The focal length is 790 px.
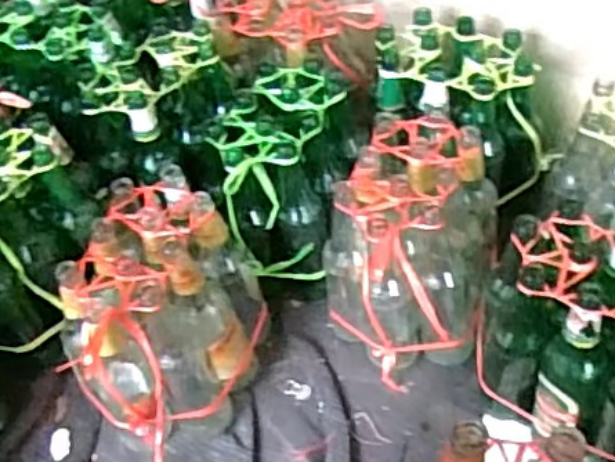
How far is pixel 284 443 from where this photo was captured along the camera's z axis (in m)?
1.048

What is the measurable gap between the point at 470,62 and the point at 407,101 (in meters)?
0.114

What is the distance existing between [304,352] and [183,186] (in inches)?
11.48

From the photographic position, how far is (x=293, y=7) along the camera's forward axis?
1.223 meters

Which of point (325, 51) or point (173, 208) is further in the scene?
point (325, 51)

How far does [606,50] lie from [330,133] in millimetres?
415

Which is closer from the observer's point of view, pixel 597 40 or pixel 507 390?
pixel 507 390

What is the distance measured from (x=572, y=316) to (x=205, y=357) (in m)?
0.434

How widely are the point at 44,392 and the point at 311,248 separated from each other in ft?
1.362

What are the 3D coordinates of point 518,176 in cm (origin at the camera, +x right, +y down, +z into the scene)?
(30.9, -8.0, 114.3)

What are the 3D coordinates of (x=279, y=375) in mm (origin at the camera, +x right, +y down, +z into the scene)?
(-38, 200, 1088)

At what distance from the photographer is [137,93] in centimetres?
109.5

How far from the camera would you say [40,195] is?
103.2 cm

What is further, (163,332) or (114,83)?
(114,83)

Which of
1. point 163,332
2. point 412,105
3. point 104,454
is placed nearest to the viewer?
point 163,332

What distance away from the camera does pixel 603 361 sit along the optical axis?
2.836 feet

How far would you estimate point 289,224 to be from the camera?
1072 mm

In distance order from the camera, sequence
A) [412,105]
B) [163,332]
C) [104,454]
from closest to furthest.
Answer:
[163,332] → [104,454] → [412,105]

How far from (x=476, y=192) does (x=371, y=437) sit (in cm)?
34.7

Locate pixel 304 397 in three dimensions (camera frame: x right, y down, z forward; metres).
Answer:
(-0.004, 0.226, 1.065)

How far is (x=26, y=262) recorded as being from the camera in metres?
1.021

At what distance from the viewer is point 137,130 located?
1086mm

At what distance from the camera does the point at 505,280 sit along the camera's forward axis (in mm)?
921
